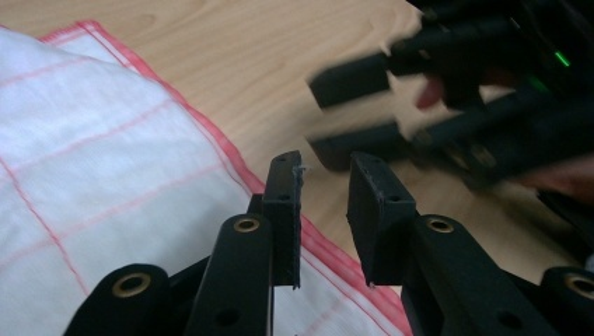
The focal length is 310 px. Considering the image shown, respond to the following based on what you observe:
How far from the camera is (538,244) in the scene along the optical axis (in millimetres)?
205

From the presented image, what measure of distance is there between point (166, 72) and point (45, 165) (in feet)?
0.317

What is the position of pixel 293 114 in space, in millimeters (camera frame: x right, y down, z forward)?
(-3, -38, 213)

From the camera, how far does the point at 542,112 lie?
0.106 metres

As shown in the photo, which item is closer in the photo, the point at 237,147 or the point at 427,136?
the point at 427,136

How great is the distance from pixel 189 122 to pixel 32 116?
0.075 metres

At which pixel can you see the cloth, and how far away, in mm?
(105, 160), 143 mm

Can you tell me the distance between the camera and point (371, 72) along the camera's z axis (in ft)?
0.502

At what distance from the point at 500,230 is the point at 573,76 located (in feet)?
0.430

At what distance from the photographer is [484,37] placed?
0.430 feet

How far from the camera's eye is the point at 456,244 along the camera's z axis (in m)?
0.063

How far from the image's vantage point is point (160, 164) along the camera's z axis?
0.151 m

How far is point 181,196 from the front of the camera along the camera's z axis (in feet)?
0.470

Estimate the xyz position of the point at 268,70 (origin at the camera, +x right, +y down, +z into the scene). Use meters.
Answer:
(-0.022, -0.074, 0.231)

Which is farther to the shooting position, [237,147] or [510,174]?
[237,147]

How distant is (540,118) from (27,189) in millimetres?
196

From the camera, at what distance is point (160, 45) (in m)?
0.216
